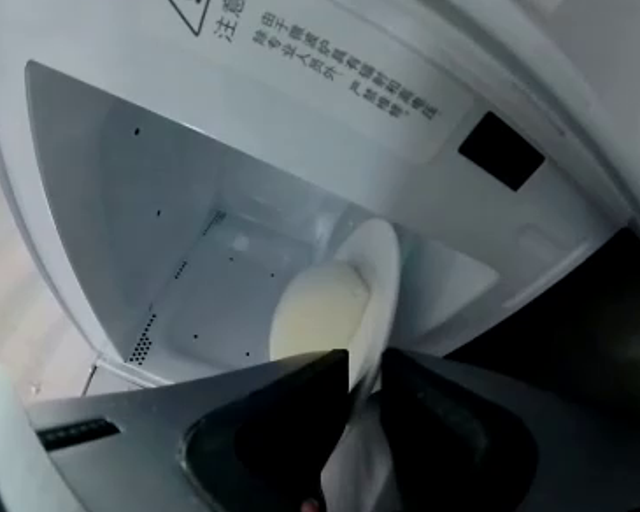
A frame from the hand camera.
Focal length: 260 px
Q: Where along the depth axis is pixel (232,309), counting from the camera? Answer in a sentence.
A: That's 344 mm.
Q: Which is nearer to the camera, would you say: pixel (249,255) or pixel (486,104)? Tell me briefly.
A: Pixel (486,104), by the look of it.
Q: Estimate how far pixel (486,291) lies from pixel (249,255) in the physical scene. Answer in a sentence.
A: I'd say 358 mm.
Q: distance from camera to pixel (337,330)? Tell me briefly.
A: Estimated at 137 mm.
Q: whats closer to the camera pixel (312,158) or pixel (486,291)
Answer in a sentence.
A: That's pixel (312,158).
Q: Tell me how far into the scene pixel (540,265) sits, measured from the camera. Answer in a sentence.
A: The depth is 76 mm.
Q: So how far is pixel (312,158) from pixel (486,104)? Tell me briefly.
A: Just about 41 mm.
